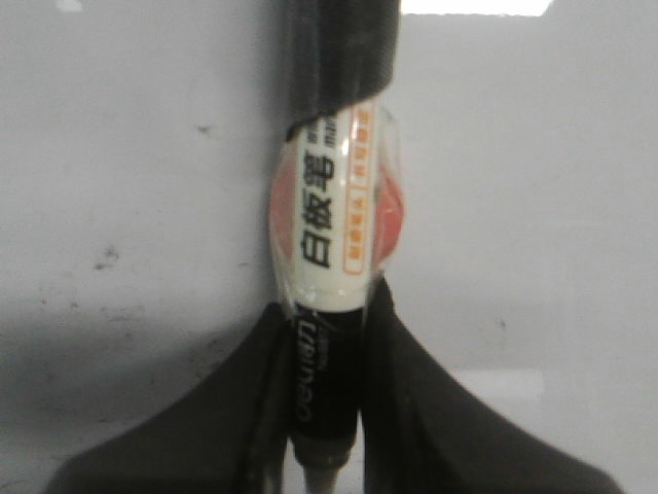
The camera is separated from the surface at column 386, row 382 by 91 millimeters.
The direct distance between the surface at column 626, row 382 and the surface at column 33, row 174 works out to 166 millimeters.
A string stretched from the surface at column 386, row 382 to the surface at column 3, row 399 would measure 115 millimeters.
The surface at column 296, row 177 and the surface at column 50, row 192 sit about 63 millimeters from each other.
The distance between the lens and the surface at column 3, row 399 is 141 millimeters.
